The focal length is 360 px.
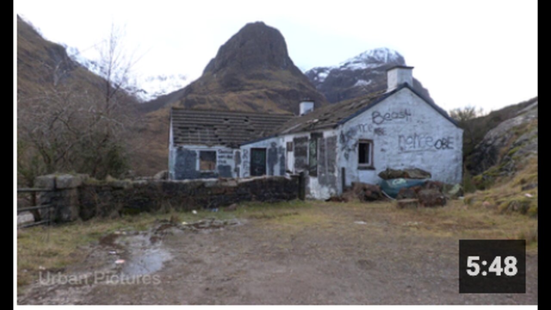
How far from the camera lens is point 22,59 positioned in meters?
35.0

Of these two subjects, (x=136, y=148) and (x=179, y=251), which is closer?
(x=179, y=251)

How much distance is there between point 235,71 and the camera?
64.1 metres

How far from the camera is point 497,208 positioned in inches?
350

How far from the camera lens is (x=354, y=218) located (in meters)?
9.20

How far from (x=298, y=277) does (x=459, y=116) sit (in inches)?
804

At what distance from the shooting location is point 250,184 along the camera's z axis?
10.5 m

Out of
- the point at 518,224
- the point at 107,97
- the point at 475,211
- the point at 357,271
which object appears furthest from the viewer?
the point at 107,97

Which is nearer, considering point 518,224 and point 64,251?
point 64,251

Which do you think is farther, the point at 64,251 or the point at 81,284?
the point at 64,251

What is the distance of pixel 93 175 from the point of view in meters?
11.2

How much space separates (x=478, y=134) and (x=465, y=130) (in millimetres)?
668

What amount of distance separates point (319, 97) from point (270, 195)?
53.5 m

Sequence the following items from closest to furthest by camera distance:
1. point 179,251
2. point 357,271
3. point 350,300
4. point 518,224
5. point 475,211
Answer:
point 350,300 → point 357,271 → point 179,251 → point 518,224 → point 475,211

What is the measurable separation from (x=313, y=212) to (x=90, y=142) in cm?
697

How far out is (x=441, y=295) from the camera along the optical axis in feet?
13.5

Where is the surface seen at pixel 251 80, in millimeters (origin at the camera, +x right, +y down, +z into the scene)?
(-4152, -12979, 62594)

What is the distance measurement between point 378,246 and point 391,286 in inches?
75.4

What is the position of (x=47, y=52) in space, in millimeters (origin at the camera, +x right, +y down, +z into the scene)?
(-26629, -11921, 42000)

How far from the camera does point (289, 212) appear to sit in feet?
32.2

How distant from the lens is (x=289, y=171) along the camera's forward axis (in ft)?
57.3

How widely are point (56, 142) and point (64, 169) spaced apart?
2.58ft

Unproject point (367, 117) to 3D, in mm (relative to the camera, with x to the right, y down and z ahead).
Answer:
(3624, -1485, 14203)
